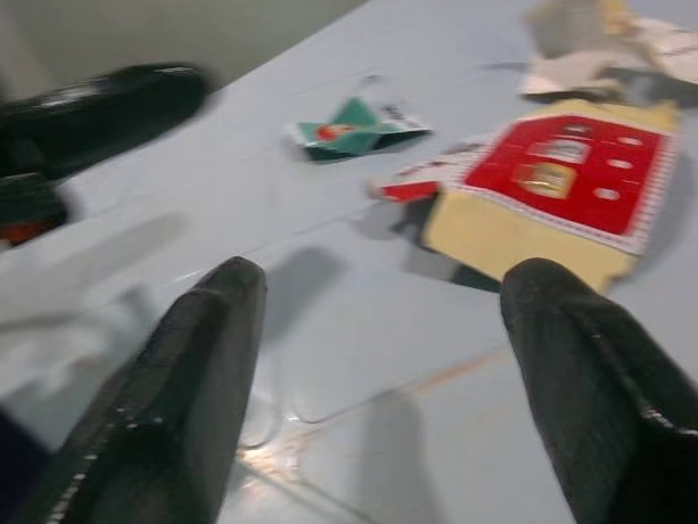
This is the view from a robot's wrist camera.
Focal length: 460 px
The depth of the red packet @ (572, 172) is 20.3 cm.
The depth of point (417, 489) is 13.2 cm.
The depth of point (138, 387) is 6.0 cm.
